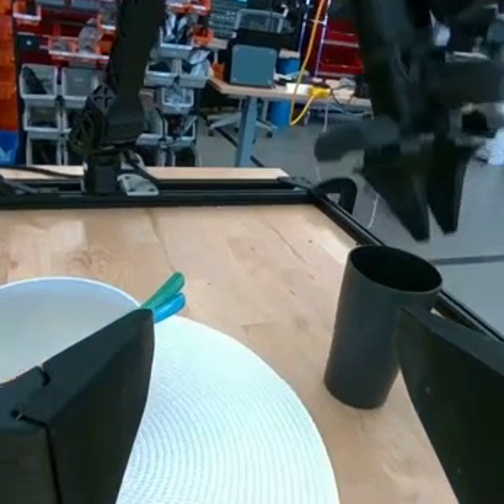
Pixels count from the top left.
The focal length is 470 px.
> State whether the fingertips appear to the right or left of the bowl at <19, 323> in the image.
right
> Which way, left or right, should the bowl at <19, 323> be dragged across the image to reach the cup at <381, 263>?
right
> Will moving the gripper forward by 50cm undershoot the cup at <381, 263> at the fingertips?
Nope
